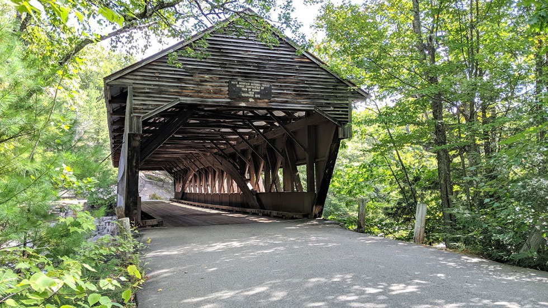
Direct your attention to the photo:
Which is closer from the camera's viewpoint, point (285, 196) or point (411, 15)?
point (411, 15)

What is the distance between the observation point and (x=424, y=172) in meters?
9.30

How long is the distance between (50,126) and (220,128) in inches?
438

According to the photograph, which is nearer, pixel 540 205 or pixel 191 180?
pixel 540 205

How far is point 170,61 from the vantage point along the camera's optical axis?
7.82m

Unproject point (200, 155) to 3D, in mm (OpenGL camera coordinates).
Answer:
(-3510, -53, -18531)

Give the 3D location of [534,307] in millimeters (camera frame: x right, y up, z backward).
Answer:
(2114, -1242, -3146)

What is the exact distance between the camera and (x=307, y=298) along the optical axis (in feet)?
11.2

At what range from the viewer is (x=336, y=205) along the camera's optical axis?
581 inches

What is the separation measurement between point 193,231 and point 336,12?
253 inches

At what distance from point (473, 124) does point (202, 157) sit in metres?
14.3

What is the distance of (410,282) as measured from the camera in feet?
12.9

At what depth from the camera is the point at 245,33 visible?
29.7ft

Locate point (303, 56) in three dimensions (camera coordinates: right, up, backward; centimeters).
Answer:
(71, 236, -942)

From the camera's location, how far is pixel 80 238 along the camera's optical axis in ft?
11.5

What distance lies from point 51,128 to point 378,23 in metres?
7.04

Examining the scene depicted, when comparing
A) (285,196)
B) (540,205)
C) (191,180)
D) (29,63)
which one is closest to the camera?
(29,63)

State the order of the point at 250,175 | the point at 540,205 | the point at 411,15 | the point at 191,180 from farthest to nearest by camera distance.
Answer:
the point at 191,180 > the point at 250,175 > the point at 411,15 > the point at 540,205

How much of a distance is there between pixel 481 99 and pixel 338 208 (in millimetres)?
8399

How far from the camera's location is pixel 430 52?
838cm

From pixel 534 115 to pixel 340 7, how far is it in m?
6.09

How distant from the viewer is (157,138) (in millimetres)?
8922

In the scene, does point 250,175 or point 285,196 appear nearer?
point 285,196
